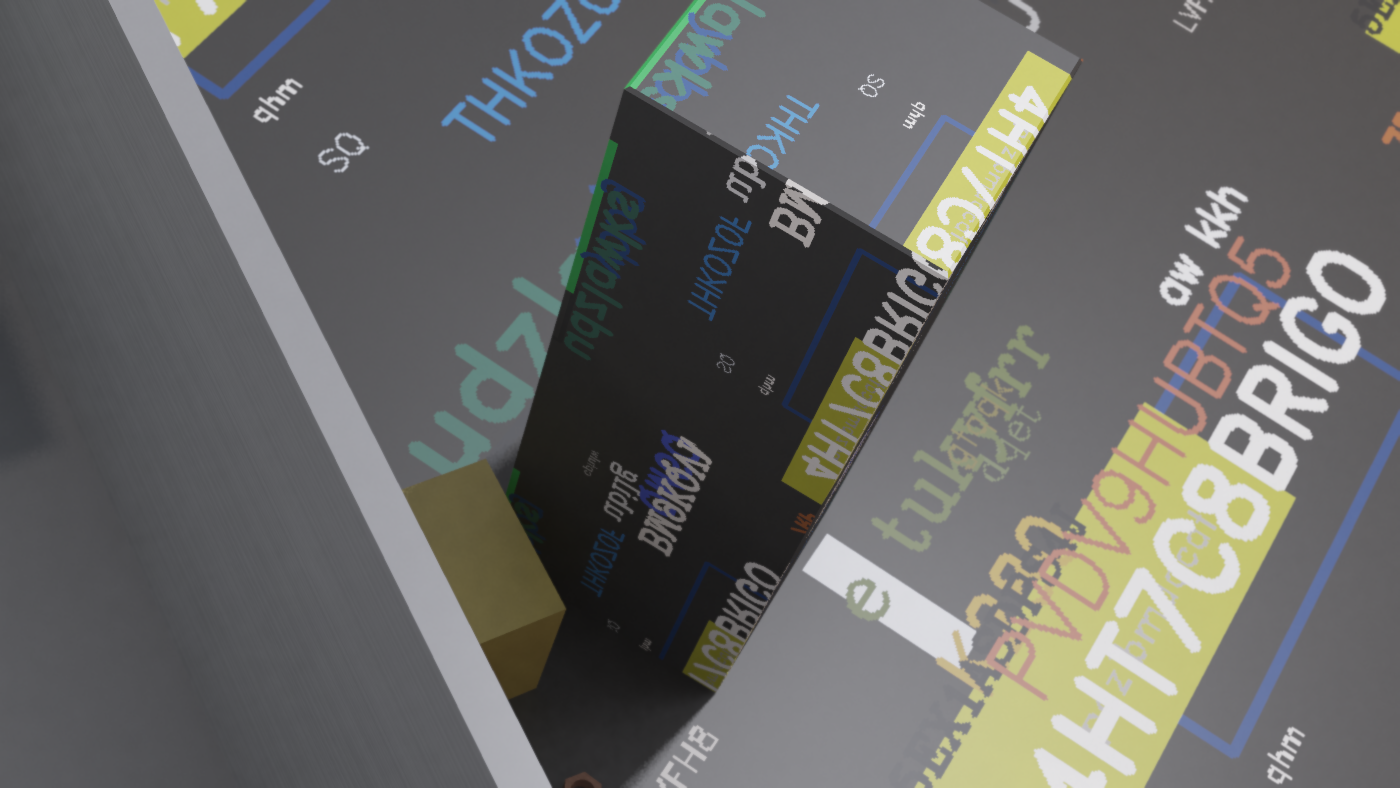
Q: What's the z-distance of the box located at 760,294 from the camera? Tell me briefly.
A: Close to 455 millimetres.
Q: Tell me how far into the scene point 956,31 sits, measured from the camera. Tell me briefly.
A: It's 454 millimetres away.
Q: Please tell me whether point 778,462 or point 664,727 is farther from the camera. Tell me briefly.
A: Point 664,727, by depth.
